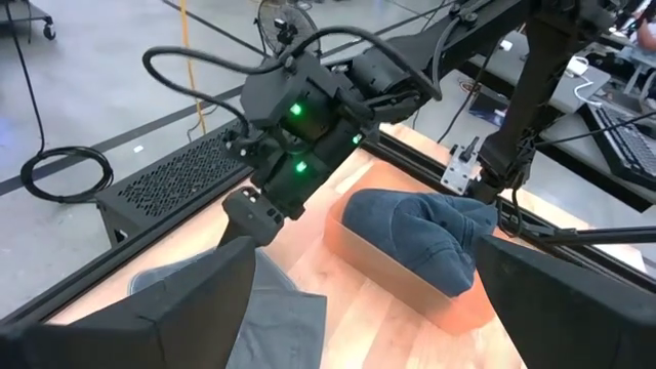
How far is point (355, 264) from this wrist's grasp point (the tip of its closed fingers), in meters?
0.385

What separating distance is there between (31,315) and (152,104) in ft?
6.548

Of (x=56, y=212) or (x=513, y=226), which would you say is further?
(x=56, y=212)

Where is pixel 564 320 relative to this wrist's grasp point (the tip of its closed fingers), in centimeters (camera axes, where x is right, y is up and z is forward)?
(4.0, -1.0, -3.9)

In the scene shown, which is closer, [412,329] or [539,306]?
[539,306]

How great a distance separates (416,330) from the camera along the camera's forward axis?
441mm

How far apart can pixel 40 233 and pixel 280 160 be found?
1438 mm

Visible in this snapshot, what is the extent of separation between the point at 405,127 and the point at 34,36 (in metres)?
2.724

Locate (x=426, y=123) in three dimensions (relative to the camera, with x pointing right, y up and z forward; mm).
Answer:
(775, 517, 2667)

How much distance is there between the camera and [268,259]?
40.8 cm

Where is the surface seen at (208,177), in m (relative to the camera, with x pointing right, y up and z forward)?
(-0.331, 0.027, 0.899)

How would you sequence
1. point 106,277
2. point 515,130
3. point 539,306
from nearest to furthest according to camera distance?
point 539,306 → point 106,277 → point 515,130

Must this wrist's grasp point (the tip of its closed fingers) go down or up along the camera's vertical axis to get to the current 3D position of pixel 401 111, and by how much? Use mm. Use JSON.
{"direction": "up", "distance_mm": 91}

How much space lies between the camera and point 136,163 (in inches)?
65.43

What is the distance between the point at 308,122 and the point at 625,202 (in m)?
0.937

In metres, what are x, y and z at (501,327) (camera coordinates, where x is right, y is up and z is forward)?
(0.250, -0.204, 0.480)

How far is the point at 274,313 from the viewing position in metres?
0.378

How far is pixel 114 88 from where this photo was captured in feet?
6.708

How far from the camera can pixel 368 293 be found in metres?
0.463

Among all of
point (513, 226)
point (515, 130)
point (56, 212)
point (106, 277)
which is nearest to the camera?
point (106, 277)

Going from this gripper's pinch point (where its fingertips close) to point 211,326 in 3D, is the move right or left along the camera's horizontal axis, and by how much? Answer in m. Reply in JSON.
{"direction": "left", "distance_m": 0.038}

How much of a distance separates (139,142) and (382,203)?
5.583ft

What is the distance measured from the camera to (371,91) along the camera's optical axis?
0.312m

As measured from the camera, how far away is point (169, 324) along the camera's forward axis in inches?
2.44

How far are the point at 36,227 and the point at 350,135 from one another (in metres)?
1.529

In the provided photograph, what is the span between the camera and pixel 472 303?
1.406ft

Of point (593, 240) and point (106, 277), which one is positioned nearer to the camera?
point (106, 277)
